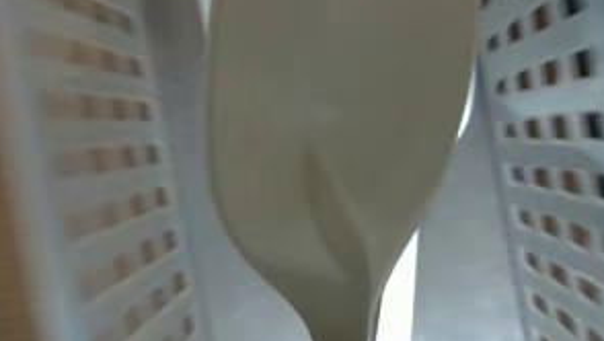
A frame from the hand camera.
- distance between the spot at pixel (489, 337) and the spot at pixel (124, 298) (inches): 4.8
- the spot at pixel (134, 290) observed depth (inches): 6.8
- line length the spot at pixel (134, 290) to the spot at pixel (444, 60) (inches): 4.7
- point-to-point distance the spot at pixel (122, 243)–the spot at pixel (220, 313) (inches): 2.6
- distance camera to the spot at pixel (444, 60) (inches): 3.1
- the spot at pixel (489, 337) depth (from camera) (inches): 8.7
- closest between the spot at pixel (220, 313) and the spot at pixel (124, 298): spot at pixel (124, 298)
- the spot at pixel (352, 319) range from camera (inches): 3.6
